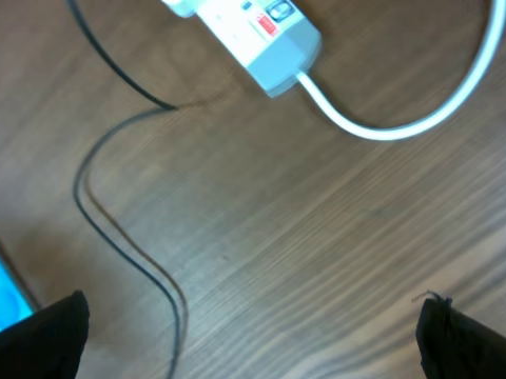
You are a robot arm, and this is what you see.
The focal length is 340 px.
Q: Is the phone at 2,301 to your left, gripper-wise? Answer yes or no.
A: yes
Q: How far past the fingertips, in the pointing direction, is the phone at 2,301?
A: 0.221m
